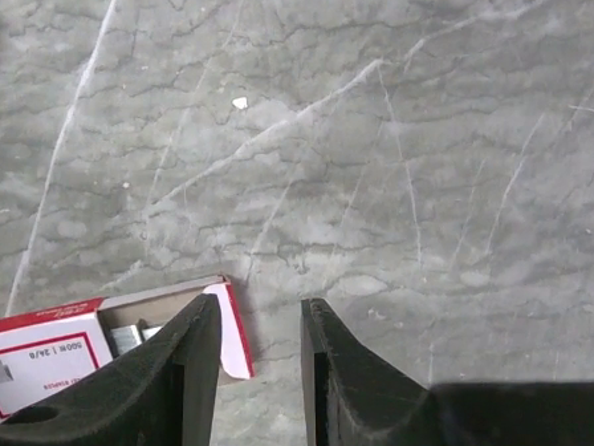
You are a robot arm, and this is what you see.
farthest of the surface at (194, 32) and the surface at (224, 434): The surface at (224, 434).
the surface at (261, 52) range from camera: 18.5 centimetres.
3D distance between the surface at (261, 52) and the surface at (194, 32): 2.2 centimetres.
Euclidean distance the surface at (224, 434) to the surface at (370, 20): 15.9 centimetres.
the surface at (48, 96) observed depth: 18.8 centimetres.
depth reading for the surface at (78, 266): 20.3 centimetres.
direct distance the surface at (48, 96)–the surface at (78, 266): 5.9 centimetres.
